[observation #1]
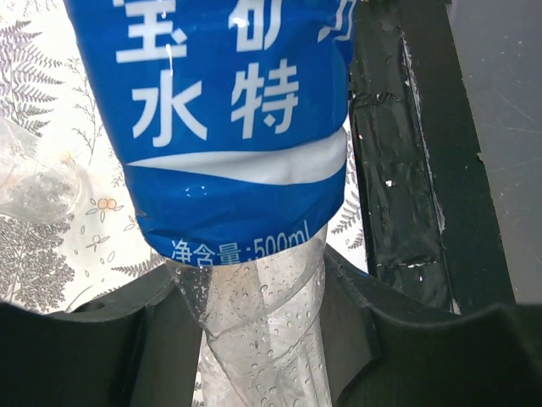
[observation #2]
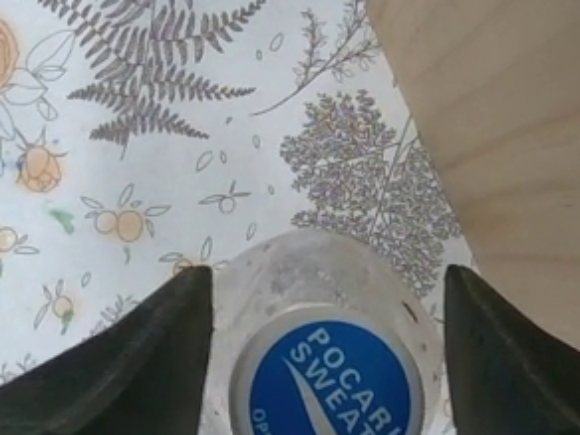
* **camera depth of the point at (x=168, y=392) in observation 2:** 109 millimetres
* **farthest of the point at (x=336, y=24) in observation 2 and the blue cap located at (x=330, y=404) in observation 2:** the point at (x=336, y=24) in observation 2
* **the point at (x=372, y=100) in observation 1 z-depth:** 333 millimetres
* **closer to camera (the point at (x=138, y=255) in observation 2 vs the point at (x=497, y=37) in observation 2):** the point at (x=497, y=37) in observation 2
